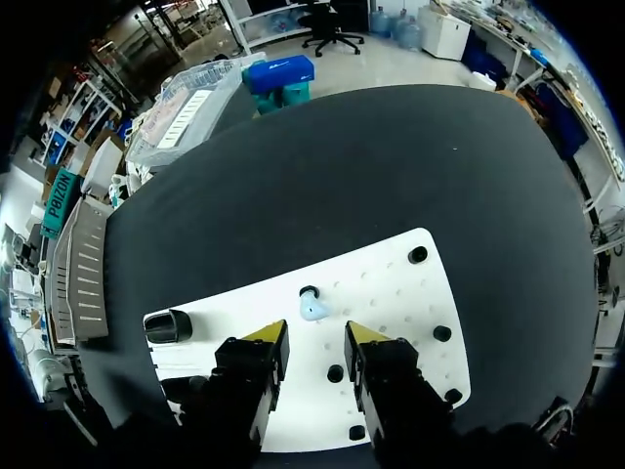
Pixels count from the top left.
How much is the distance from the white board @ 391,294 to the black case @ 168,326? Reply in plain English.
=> That's roughly 17.7 centimeters.
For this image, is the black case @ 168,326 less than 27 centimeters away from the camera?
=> yes
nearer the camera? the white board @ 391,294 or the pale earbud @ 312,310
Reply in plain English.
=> The pale earbud is closest.
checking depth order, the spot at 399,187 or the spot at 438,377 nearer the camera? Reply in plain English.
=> It's the spot at 438,377.
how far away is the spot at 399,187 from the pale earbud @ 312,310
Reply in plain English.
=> Close to 12.3 centimeters.
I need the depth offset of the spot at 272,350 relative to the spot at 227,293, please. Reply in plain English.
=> I'd say -7.8 centimeters.
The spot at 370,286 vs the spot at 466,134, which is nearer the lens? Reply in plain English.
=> The spot at 370,286 is closer to the camera.
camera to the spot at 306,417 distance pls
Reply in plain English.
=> 12.0 centimeters from the camera.
